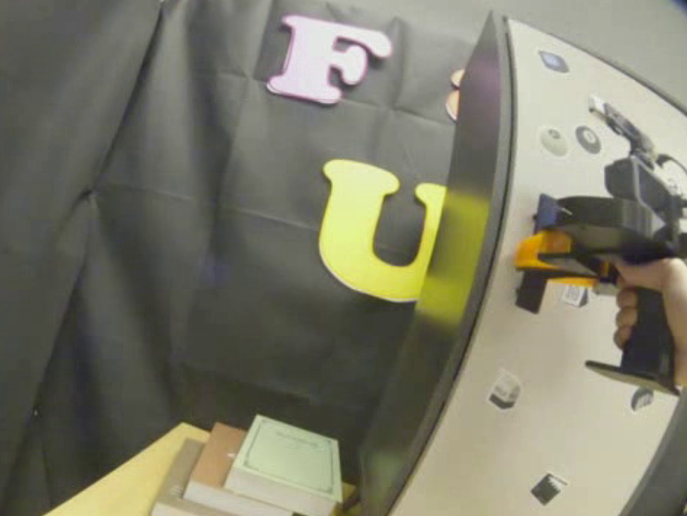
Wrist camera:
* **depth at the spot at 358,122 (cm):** 128.7
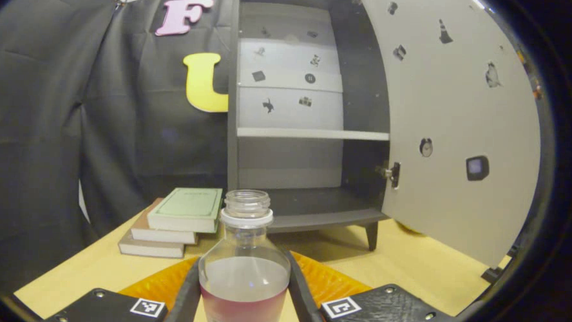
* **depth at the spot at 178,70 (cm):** 78.4
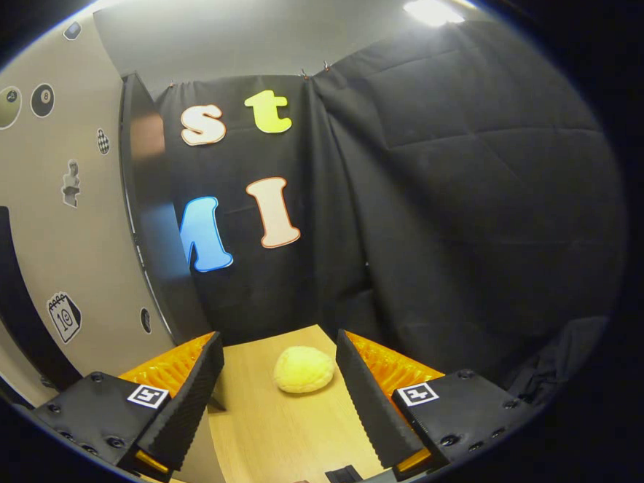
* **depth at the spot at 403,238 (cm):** 82.0
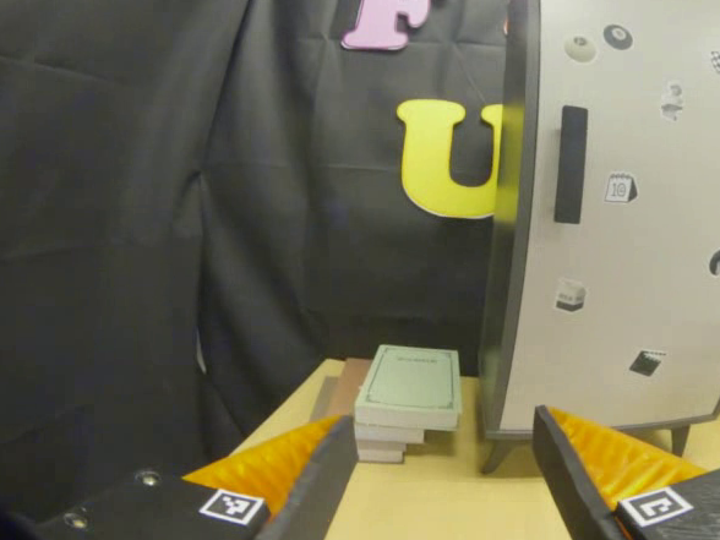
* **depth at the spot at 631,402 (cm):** 43.9
